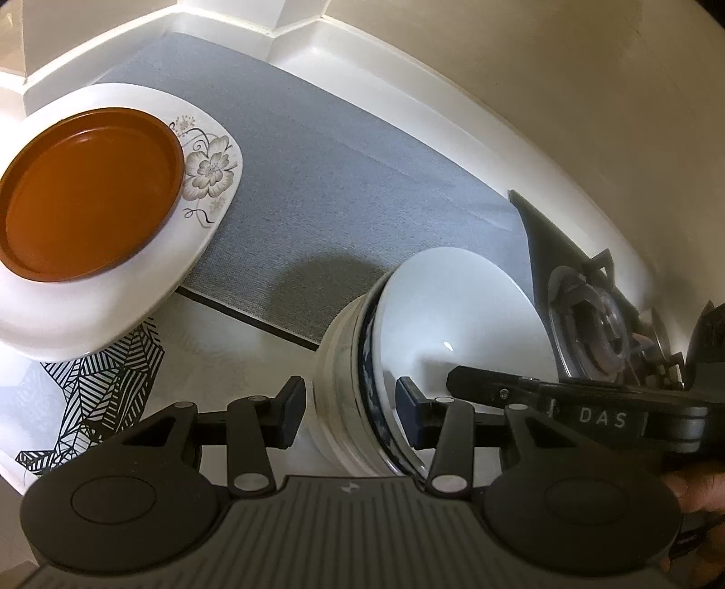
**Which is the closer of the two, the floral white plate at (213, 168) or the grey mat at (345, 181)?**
The floral white plate.

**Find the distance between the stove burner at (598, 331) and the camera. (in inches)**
12.4 in.

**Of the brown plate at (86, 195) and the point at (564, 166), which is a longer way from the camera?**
The point at (564, 166).

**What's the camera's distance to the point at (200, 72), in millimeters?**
262 mm.

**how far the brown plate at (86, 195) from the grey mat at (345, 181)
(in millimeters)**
210 mm.

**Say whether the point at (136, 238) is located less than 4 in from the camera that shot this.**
Nope.

